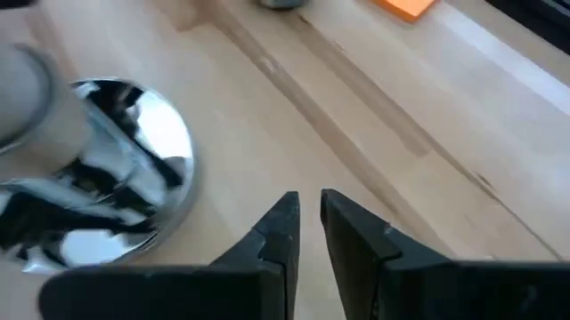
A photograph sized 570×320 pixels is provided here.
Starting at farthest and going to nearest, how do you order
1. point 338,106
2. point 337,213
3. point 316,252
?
point 338,106
point 316,252
point 337,213

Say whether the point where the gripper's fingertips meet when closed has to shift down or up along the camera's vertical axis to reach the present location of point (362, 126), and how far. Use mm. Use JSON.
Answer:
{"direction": "up", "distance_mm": 39}

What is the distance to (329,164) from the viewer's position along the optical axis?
0.163 m

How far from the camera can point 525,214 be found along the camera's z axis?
0.149 meters

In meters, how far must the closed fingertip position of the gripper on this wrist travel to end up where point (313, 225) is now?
0.041

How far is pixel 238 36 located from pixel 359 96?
9.8 centimetres

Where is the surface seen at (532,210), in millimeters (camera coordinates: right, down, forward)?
(128, 26, 150)

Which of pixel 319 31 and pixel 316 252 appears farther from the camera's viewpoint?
pixel 319 31

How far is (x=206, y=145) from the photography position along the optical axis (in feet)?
0.555

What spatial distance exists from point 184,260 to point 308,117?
0.342 feet

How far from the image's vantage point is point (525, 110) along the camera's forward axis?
18.1 centimetres

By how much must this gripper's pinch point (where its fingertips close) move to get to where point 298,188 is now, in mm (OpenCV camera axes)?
(-4, -3, 48)

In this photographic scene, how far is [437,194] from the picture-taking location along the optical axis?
0.509ft

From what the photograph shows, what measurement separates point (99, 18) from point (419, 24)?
9.50 inches

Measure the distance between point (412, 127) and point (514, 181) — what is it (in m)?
0.061

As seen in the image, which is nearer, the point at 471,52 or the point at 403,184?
the point at 403,184

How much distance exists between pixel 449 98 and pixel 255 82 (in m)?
0.125

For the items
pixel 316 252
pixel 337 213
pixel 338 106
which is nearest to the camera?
pixel 337 213

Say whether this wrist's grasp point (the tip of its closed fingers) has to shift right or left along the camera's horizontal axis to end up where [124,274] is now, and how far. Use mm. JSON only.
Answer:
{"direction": "left", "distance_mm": 30}

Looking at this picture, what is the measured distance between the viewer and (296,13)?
22.0 centimetres

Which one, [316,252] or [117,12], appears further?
[117,12]

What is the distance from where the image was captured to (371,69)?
7.70 inches

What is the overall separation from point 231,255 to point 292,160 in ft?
0.346

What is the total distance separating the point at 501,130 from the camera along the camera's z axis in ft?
0.571

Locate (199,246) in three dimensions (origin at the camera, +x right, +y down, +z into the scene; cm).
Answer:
(-4.3, 4.2, 14.2)

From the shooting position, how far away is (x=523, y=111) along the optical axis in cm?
18.1

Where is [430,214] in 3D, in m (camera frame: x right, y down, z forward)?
(0.075, 0.028, 0.150)
